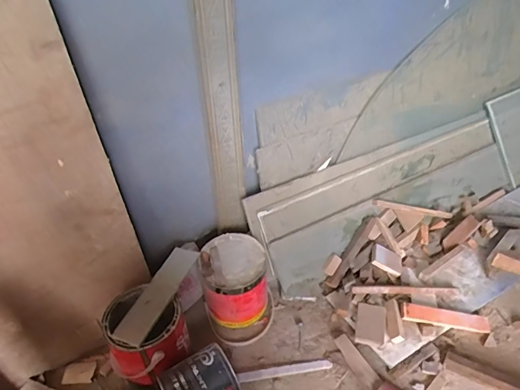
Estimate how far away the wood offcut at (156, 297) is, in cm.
80.0
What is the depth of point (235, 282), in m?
0.83
